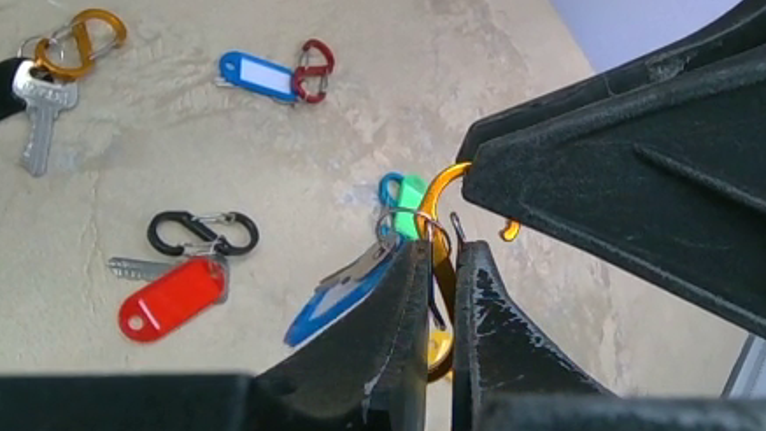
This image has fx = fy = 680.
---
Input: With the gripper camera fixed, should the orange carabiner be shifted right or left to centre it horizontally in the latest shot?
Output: right
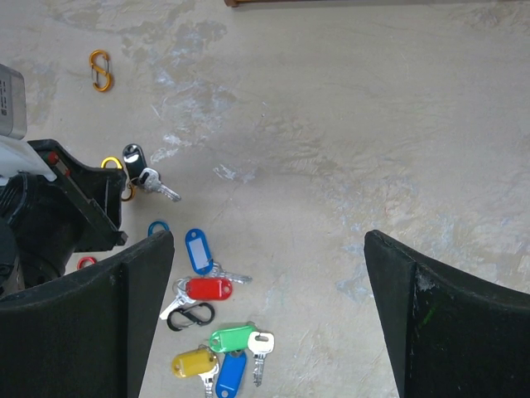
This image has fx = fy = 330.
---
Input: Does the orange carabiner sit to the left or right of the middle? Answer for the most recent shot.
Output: left
